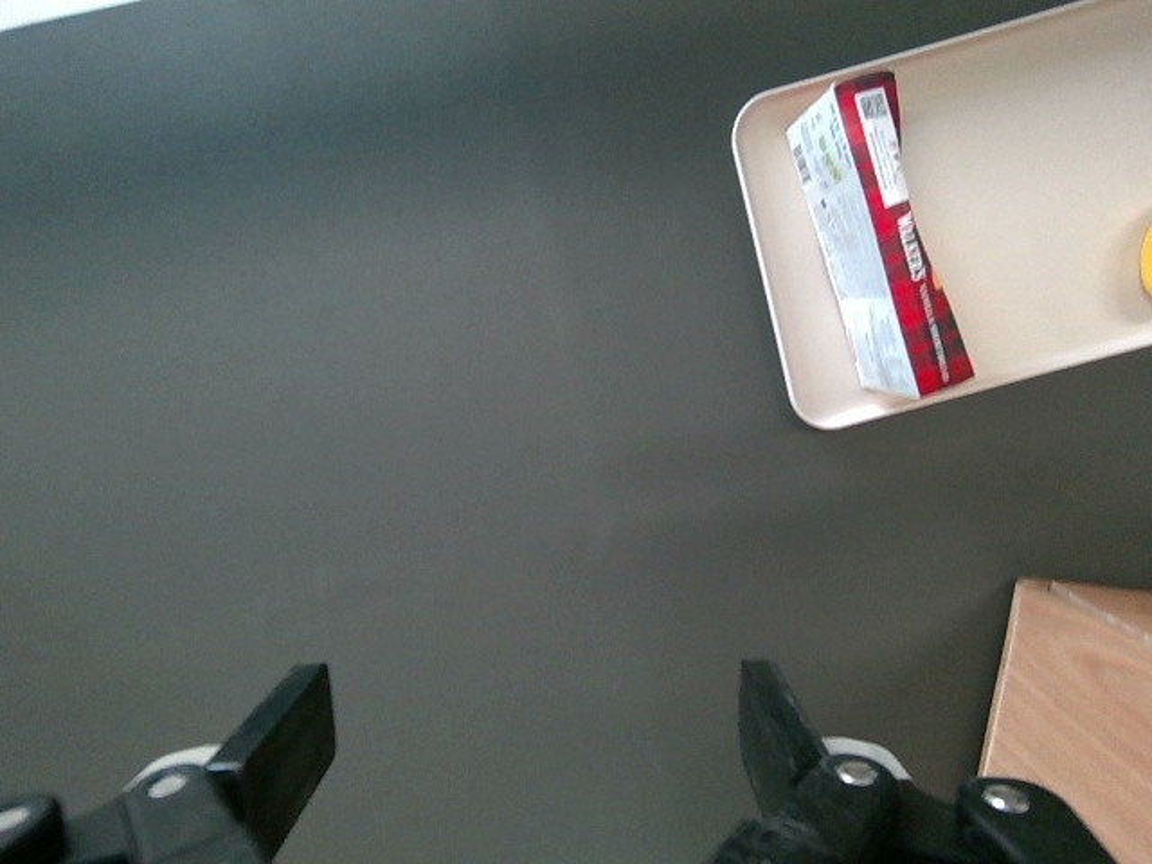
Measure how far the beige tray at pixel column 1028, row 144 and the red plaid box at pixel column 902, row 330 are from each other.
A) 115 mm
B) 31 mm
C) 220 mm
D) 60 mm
C
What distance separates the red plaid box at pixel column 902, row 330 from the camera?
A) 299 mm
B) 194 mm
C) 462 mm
C
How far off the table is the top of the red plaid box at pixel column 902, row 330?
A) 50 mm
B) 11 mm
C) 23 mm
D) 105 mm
D
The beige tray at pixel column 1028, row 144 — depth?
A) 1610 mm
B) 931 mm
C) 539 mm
C
